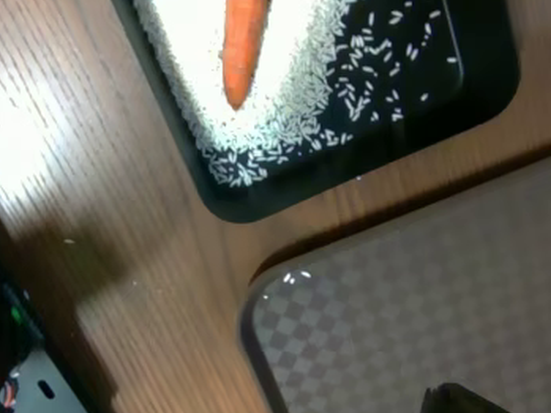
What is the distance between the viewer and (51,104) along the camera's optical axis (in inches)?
11.53

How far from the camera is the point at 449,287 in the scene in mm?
377

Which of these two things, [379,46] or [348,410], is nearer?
[379,46]

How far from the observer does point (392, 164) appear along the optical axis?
1.130 ft

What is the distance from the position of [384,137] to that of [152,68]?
5.82 inches

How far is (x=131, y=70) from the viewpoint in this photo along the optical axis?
0.30 metres

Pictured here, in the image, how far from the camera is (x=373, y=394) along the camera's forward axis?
0.39 m

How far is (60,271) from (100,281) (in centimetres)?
2.7

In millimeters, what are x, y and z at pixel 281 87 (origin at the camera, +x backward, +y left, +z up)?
(-313, -3, 71)

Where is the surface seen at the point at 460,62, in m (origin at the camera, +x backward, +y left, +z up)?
(-0.331, -0.109, 0.086)

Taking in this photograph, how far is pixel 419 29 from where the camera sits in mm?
321

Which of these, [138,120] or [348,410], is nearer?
[138,120]

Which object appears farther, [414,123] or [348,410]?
[348,410]

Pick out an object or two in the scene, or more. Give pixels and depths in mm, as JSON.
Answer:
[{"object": "shallow black tray", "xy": [477, 81], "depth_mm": 327}, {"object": "tapered orange carrot", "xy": [248, 11], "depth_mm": 279}]

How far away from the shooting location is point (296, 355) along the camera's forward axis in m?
0.37

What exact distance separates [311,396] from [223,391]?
0.07 metres

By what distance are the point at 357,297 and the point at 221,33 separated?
19.7cm

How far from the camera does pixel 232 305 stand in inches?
13.86
